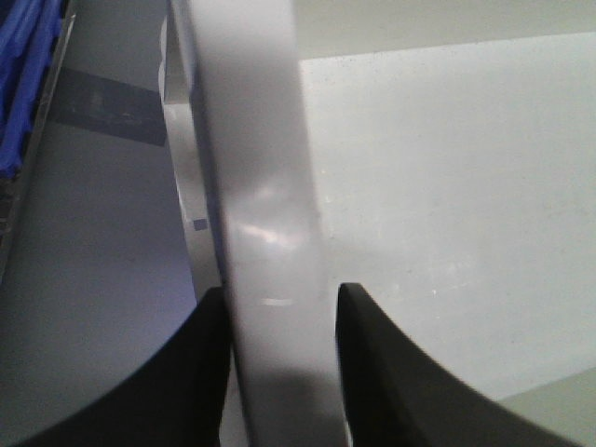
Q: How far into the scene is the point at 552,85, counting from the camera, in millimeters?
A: 343 millimeters
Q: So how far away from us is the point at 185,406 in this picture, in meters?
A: 0.070 meters
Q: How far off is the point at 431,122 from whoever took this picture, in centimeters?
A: 31.3 centimeters
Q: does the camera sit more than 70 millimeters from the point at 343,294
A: yes
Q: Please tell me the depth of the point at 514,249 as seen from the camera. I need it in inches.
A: 12.9 inches
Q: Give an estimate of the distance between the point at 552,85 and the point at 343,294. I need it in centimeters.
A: 31.1 centimeters
